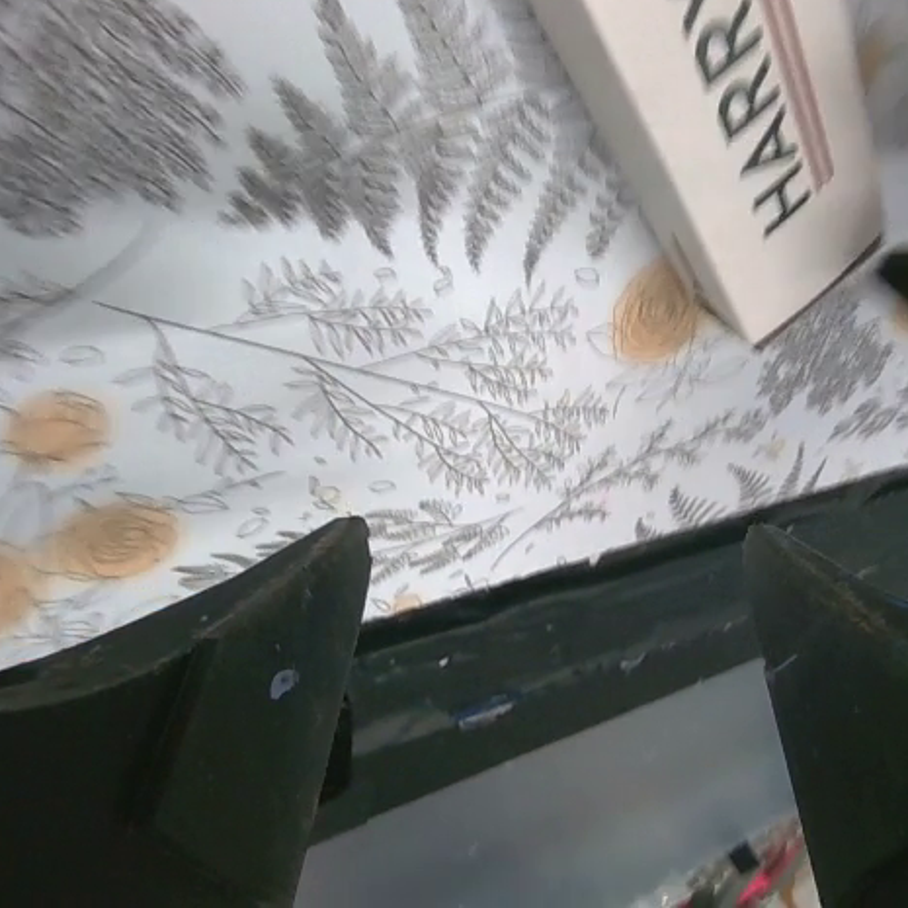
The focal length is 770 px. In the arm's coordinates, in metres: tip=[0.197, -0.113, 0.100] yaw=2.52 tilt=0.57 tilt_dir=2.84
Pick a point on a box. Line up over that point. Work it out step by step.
Box: at (717, 77)
Going straight down, the gripper lands at: (389, 331)
Offset right in the picture ≈ 0.070 m
Offset up in the picture ≈ 0.064 m
Picture right, in the arm's axes = (cos(yaw), sin(yaw)) = (cos(2.52), sin(2.52)) = (-0.813, 0.582)
Picture up, in the arm's axes = (-sin(yaw), cos(yaw)) = (-0.582, -0.813)
Move = offset right × picture right + offset up × picture up = 0.070 × (-0.813, 0.582) + 0.064 × (-0.582, -0.813) = (-0.094, -0.011) m
Goal = tip + move = (0.197, -0.113) + (-0.094, -0.011) = (0.103, -0.124) m
Length of the move = √((-0.094)² + (-0.011)²) = 0.095 m
Lined up before moving (within 0.02 m)? 0.095 ≥ 0.02, so no
